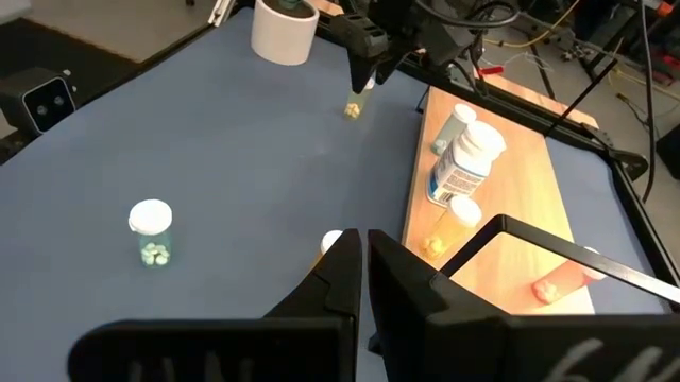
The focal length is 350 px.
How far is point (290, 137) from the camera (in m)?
0.43
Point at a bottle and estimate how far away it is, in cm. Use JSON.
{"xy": [461, 169], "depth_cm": 32.1}
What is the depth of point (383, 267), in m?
0.08
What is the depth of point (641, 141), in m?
2.86
